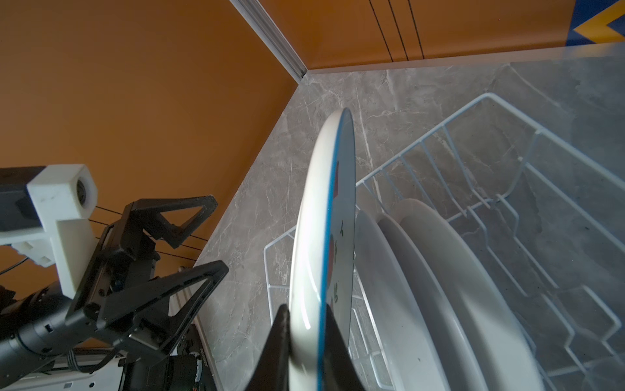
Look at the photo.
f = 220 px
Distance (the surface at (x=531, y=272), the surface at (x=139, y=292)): 14.5 inches
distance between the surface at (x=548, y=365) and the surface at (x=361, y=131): 15.3 inches
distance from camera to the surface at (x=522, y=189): 10.4 inches
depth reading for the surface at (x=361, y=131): 18.2 inches
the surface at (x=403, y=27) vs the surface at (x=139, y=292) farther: the surface at (x=403, y=27)
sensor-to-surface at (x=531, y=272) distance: 9.2 inches
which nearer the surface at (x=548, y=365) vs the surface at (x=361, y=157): the surface at (x=548, y=365)
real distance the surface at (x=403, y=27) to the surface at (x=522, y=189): 13.7 inches
